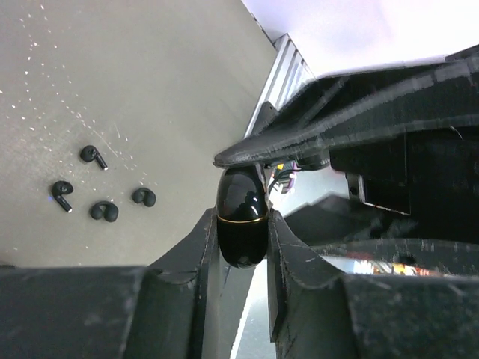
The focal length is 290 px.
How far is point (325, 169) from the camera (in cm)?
70.2
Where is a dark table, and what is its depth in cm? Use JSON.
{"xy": [113, 75], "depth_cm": 34.5}
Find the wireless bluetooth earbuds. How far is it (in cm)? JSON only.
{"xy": [105, 212], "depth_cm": 31.1}
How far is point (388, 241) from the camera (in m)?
0.14
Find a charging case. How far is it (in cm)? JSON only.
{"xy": [241, 197], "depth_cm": 11.9}
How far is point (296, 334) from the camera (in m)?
0.06
